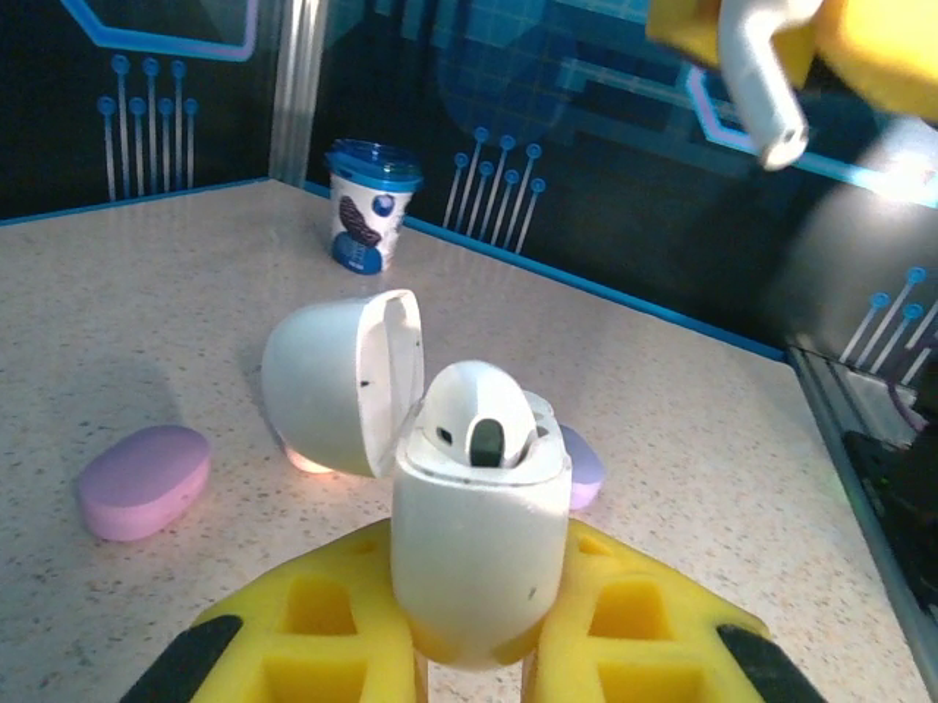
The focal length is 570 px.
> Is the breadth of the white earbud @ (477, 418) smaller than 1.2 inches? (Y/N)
Y
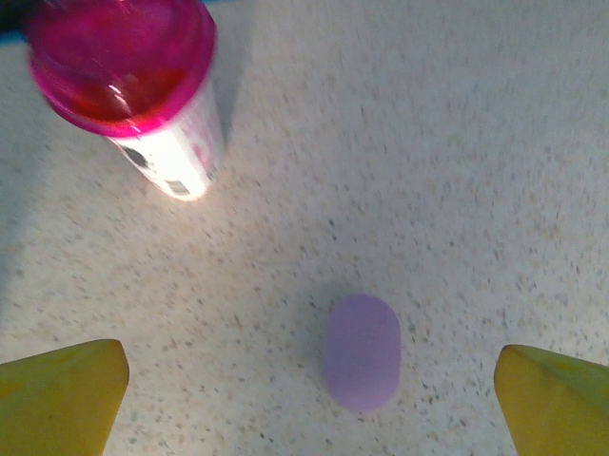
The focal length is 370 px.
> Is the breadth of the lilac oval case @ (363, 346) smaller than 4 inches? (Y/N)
Y
